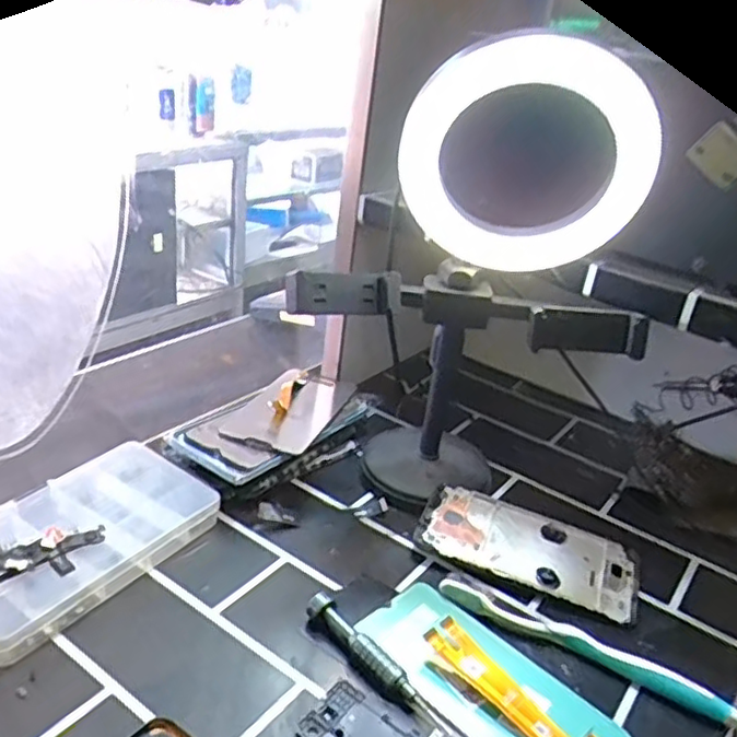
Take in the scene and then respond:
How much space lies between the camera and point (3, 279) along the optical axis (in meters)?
0.440

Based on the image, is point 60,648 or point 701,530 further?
point 701,530

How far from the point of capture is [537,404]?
736 millimetres

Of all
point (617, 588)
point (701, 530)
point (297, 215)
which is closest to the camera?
point (617, 588)

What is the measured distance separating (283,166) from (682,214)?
5.967 ft

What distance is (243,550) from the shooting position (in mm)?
503

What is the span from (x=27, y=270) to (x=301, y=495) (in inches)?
9.93

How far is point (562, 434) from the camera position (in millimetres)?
678

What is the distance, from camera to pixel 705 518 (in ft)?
1.849

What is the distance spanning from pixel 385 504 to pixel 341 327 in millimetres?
192

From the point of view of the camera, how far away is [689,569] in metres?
0.546

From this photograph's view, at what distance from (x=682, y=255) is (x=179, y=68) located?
1.524 m

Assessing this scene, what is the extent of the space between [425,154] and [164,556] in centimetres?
31.2

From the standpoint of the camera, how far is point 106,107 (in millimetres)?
1806

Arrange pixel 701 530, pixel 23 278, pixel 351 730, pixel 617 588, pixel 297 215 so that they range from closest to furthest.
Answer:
pixel 351 730
pixel 23 278
pixel 617 588
pixel 701 530
pixel 297 215

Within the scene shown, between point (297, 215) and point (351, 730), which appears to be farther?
point (297, 215)

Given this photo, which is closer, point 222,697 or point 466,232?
point 222,697

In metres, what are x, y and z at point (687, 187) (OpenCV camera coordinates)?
(0.187, -0.106, 0.421)

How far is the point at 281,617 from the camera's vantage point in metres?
0.448

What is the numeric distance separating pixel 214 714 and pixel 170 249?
1.479 meters

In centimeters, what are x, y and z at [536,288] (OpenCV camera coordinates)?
(12.2, -5.8, 52.2)

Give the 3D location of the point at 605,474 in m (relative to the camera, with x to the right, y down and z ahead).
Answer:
(0.203, 0.090, 0.616)

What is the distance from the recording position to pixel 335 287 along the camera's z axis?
1.618ft
